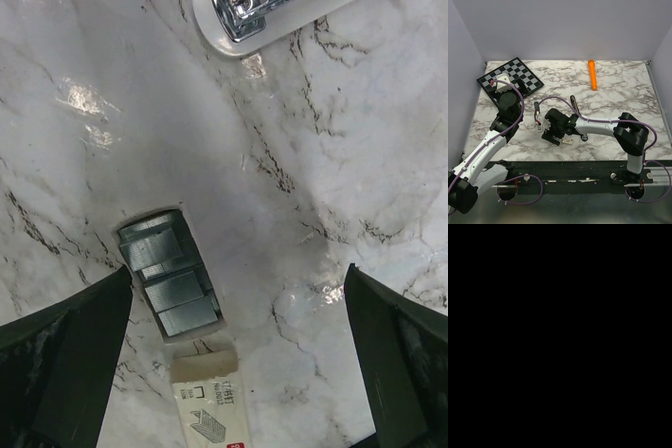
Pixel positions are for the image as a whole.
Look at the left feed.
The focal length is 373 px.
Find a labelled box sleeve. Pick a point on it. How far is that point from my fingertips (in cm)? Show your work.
Where the fingertips would meet: pixel (237, 278), depth ≈ 14.9 cm
Labelled box sleeve: pixel (208, 407), depth ≈ 16.8 cm
Ahead = object depth − fingertip depth = 16.8 − 14.9 = 1.9 cm
Right of the fingertips ≈ -1.4 cm
Down from the fingertips ≈ 6.1 cm
Distance = √(ahead² + right² + down²) = √(1.9² + (-1.4)² + 6.1²) = 6.5 cm
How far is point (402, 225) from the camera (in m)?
0.168
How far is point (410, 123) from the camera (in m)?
0.153
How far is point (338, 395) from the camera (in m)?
0.195
